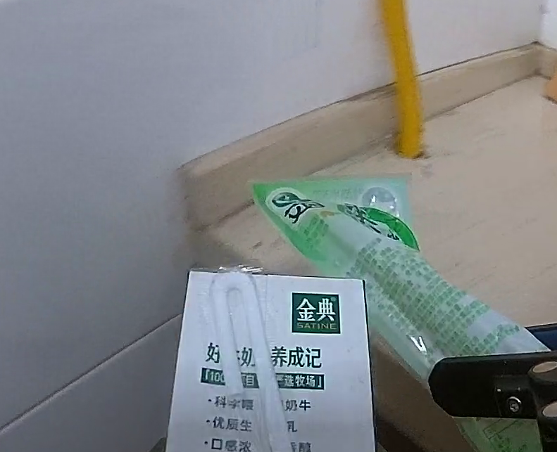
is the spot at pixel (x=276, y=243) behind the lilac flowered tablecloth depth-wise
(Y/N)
I don't see any lilac flowered tablecloth in this image.

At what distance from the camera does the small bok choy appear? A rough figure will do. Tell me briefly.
I'd need a view that shows the small bok choy, and this one doesn't.

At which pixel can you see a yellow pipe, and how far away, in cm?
(x=401, y=17), 38 centimeters

